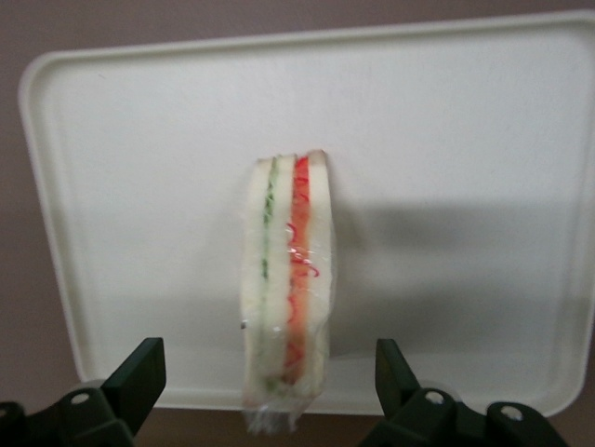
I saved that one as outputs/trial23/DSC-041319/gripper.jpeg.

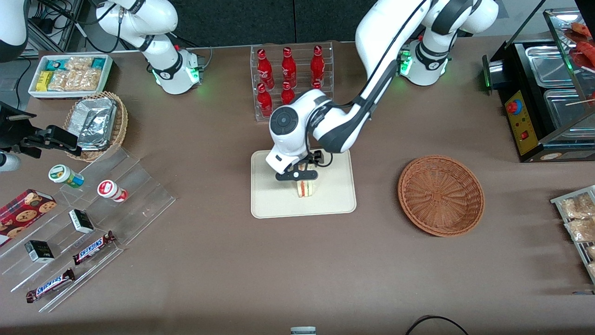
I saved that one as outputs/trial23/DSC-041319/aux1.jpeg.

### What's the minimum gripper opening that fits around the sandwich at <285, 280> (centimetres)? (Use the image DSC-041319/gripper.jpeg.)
4.9 centimeters wide.

